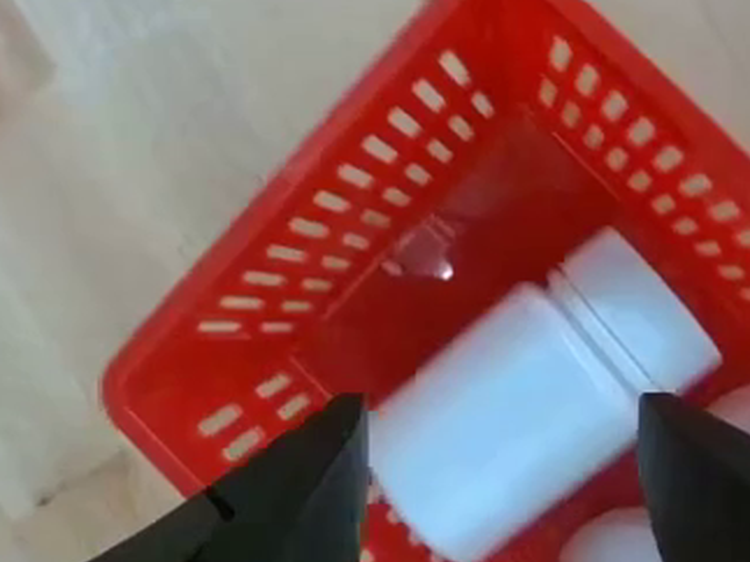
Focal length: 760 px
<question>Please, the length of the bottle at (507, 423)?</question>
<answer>7.0 centimetres.</answer>
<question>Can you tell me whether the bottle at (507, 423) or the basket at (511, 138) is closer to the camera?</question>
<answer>The bottle.</answer>
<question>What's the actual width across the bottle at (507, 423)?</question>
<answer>3.9 centimetres.</answer>
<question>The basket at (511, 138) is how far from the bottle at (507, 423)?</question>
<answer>7.1 centimetres.</answer>
